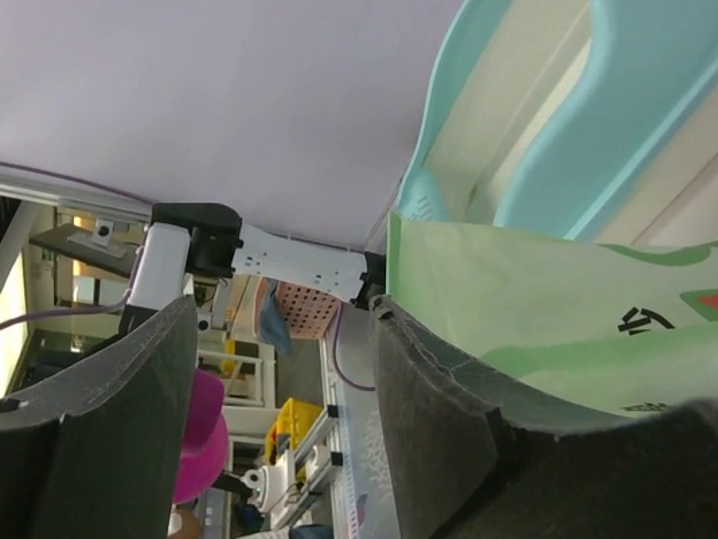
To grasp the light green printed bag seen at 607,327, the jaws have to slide right.
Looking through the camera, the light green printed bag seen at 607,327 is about 273 mm away.
